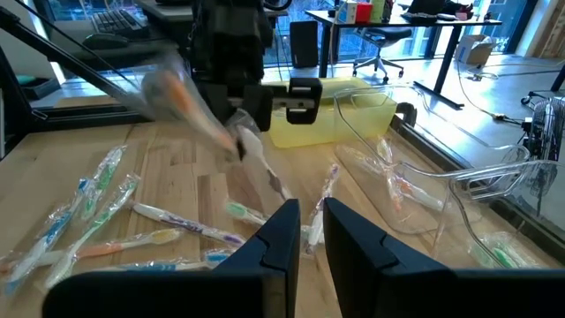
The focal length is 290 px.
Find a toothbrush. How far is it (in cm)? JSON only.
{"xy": [62, 268], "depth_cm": 29.4}
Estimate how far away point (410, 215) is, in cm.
39.1
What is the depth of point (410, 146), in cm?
55.1
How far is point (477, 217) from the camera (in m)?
0.389
